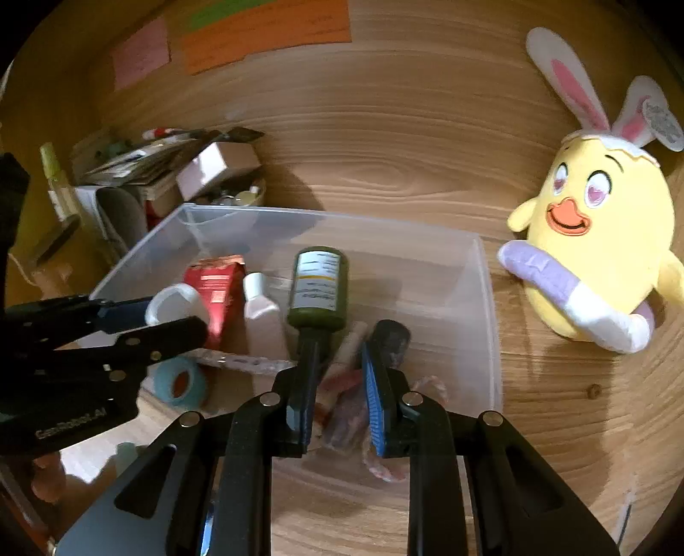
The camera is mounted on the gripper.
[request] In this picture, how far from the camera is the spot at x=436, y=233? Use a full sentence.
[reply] The spot at x=436, y=233 lies at roughly 16.8 centimeters from the camera.
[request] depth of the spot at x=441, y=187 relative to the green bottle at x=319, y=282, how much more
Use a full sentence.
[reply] Relative to the green bottle at x=319, y=282, the spot at x=441, y=187 is further back by 8.5 centimeters.
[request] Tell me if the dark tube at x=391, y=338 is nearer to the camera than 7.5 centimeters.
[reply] No.
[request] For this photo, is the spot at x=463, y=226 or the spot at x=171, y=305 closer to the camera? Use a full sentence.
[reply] Checking the spot at x=463, y=226 against the spot at x=171, y=305, the one with less depth is the spot at x=171, y=305.
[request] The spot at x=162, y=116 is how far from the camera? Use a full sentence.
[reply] From the viewpoint of this photo, the spot at x=162, y=116 is 25.8 centimeters away.
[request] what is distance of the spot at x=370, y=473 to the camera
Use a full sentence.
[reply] The spot at x=370, y=473 lies at roughly 12.4 centimeters from the camera.
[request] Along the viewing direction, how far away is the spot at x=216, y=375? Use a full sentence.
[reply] In this image, the depth of the spot at x=216, y=375 is roughly 17.4 centimeters.
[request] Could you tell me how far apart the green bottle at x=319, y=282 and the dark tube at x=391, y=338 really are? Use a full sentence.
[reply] The straight-line distance between the green bottle at x=319, y=282 and the dark tube at x=391, y=338 is 5.8 centimeters.
